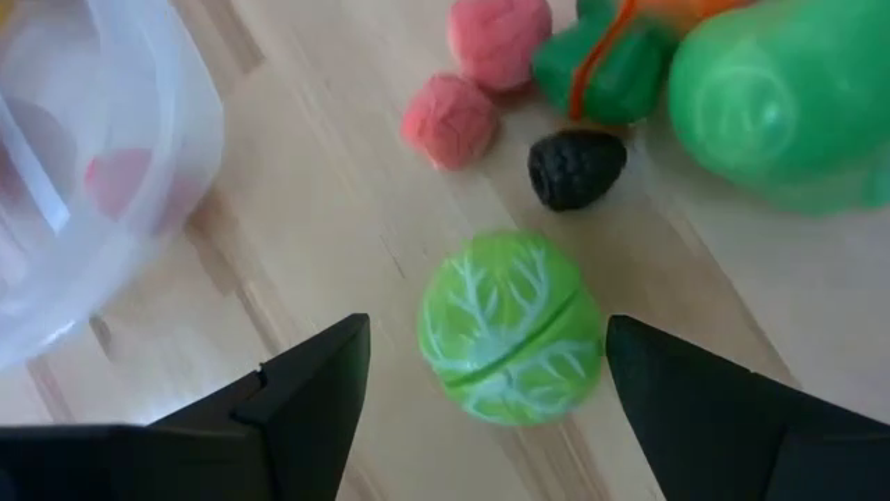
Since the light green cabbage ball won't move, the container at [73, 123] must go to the right in the image to meet it.
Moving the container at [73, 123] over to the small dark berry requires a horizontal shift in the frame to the right.
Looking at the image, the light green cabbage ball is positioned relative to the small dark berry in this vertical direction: down.
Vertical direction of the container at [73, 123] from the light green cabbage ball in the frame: up
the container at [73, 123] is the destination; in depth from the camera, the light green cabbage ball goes farther
